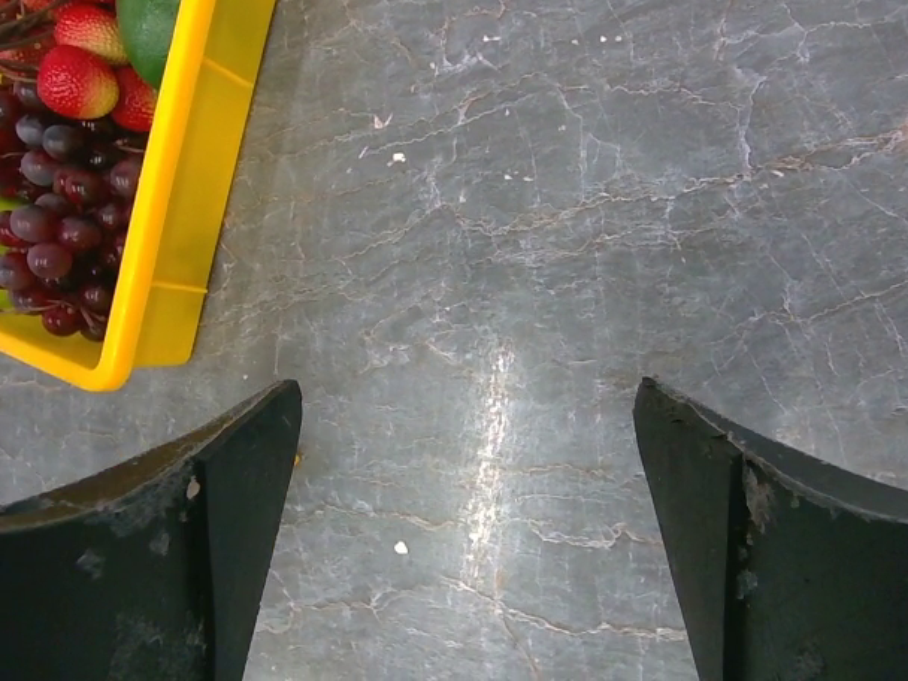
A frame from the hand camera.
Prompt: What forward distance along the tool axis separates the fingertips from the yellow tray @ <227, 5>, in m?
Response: roughly 0.256 meters

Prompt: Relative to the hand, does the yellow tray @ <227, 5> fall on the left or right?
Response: left

